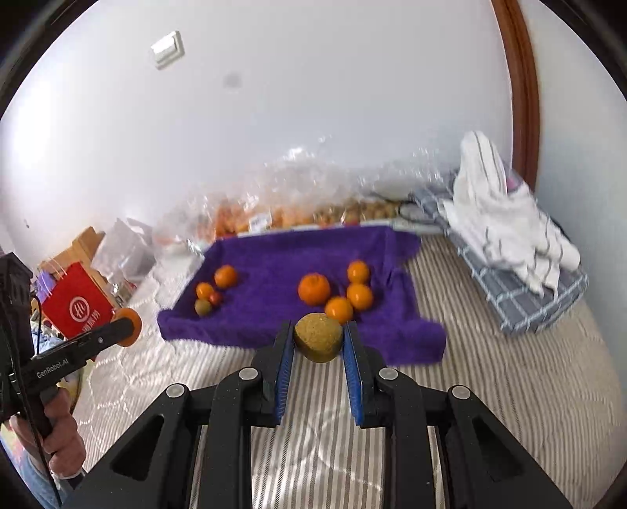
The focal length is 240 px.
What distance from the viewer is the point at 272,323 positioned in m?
0.316

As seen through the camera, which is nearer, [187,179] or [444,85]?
[444,85]

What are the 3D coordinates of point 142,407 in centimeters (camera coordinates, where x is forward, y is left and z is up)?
(23.1, 25.2, -20.2)

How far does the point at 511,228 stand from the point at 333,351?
296mm

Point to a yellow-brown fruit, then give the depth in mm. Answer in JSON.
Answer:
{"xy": [318, 342], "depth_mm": 108}

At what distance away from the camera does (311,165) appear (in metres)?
0.457

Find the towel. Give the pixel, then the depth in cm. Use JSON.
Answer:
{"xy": [274, 270], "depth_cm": 40.2}

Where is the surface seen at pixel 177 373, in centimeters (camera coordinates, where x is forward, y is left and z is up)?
(27.7, 20.1, -15.2)

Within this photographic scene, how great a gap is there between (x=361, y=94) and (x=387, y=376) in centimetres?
50.8

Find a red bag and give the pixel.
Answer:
[77,299]

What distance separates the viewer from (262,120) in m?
0.448

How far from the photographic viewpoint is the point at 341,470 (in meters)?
0.162

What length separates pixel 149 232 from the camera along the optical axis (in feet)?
2.187

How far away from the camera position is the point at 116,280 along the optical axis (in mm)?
495

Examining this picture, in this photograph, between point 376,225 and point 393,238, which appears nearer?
point 393,238

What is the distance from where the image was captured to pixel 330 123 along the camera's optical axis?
444 mm

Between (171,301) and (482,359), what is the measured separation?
1.671 ft

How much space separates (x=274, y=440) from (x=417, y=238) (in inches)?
13.53

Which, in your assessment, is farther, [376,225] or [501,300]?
[376,225]

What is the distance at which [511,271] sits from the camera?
250mm
